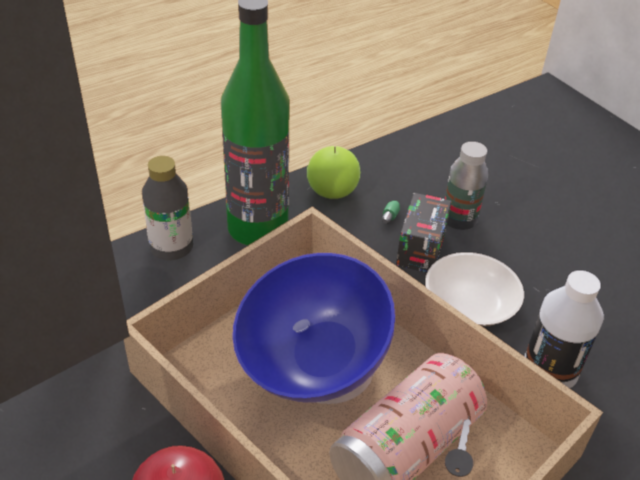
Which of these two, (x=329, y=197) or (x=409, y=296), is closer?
(x=409, y=296)

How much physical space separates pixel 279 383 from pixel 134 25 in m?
2.232

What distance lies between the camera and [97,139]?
2266 millimetres

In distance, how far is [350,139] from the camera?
2311mm

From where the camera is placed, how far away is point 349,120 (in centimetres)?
238.0

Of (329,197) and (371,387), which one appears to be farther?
(329,197)

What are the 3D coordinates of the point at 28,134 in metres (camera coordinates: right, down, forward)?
(-0.188, -0.068, 0.514)

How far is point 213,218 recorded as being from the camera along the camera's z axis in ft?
3.295

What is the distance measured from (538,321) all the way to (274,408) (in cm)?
28.0

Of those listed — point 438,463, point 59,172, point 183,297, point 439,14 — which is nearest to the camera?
point 59,172

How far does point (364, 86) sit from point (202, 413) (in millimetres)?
1921

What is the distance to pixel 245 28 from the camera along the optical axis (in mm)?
797

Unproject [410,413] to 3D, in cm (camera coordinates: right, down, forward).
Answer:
(8.1, 15.5, 71.4)

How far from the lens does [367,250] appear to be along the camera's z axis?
2.839 ft

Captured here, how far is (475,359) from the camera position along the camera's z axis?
81.3 centimetres

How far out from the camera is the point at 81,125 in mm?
536

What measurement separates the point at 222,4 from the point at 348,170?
2059 millimetres
